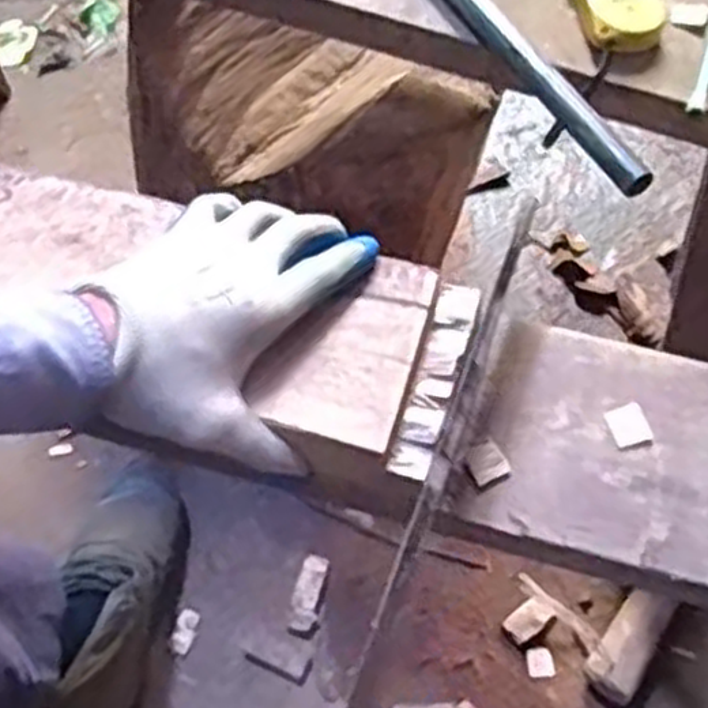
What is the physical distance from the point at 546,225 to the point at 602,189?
0.309 ft

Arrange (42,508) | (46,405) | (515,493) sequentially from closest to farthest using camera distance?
(46,405)
(515,493)
(42,508)

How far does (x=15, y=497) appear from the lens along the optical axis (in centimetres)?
101.1

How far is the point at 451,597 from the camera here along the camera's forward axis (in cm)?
96.4

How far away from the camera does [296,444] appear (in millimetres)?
487

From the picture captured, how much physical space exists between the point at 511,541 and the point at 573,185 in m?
0.849

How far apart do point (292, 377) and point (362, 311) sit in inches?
2.21

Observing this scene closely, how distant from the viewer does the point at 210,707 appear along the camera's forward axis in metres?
0.899

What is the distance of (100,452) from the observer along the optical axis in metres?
1.032

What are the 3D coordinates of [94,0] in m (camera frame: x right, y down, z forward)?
(-0.370, -0.505, 1.378)

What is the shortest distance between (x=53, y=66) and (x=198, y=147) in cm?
56.9

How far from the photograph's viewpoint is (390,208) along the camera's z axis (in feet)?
2.851

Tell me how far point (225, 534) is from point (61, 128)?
61.9 centimetres

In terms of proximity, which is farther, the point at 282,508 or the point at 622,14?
the point at 282,508

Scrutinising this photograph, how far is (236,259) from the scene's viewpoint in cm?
50.6

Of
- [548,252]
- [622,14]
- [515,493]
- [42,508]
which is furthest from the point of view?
[548,252]

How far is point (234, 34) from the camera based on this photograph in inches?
35.50

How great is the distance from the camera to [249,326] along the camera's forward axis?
474mm

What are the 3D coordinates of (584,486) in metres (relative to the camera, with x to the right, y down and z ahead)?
(0.117, 0.067, 0.515)

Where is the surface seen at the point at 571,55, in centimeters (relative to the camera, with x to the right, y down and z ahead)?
(15.5, -21.3, 70.4)

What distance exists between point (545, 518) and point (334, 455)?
0.111 m

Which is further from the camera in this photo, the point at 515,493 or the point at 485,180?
the point at 485,180

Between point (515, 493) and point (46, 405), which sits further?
point (515, 493)
